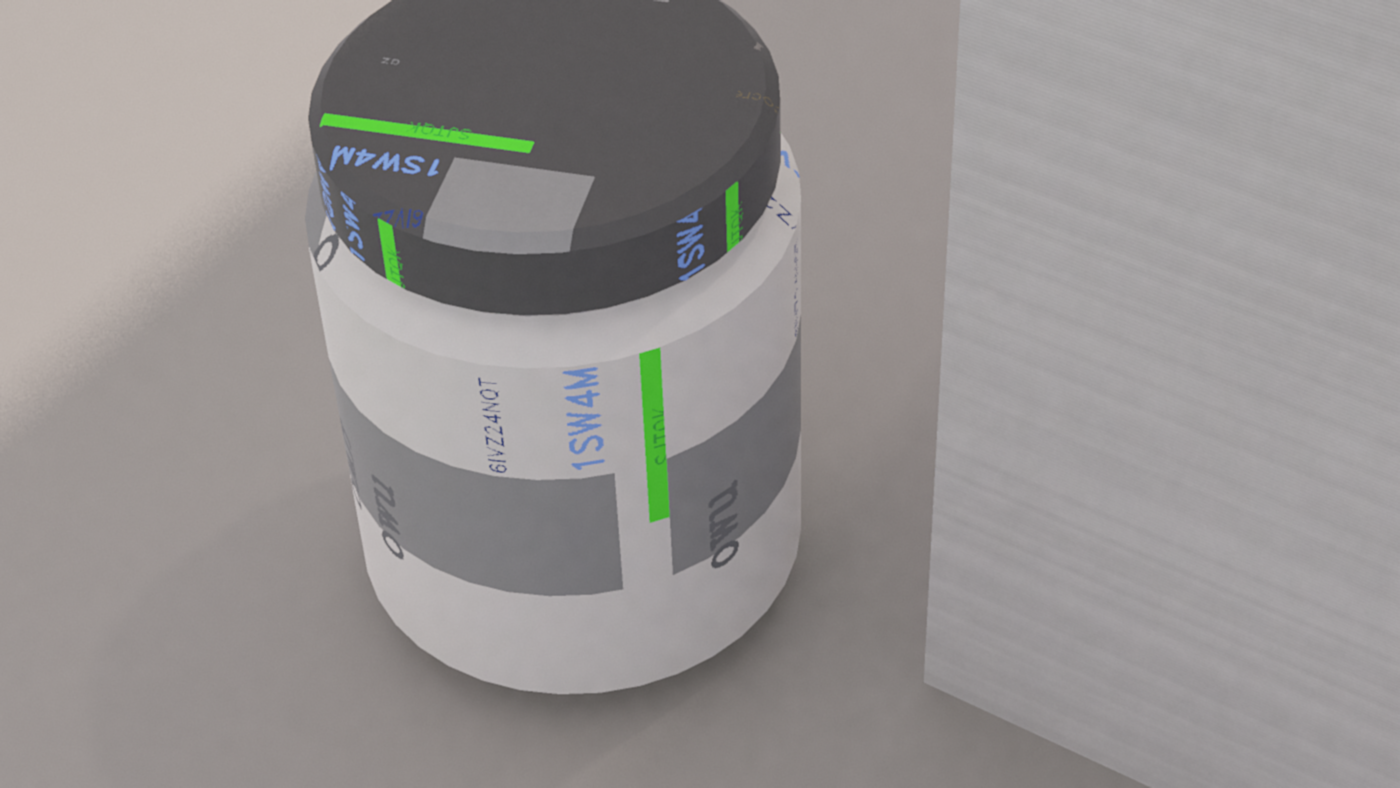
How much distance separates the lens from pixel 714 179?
13.41 inches

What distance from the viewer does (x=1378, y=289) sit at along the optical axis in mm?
301

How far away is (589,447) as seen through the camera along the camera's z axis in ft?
1.167

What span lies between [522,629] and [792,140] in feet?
0.483

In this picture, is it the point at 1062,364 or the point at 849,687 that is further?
the point at 849,687

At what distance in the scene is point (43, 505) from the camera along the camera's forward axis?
1.420 ft

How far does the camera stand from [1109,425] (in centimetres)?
34.1

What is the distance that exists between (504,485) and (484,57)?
0.060 meters

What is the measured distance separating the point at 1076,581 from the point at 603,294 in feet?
0.267

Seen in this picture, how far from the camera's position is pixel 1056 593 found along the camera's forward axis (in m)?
0.369

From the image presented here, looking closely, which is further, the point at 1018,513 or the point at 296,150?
the point at 296,150

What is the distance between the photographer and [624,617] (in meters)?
0.382

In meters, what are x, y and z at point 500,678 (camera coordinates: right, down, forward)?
(-0.031, 0.044, 0.394)

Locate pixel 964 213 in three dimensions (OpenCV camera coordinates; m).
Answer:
(0.034, -0.023, 0.331)

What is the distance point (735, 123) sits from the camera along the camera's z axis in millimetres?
348

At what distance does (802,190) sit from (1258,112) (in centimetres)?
19.6

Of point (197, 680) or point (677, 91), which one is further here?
point (197, 680)
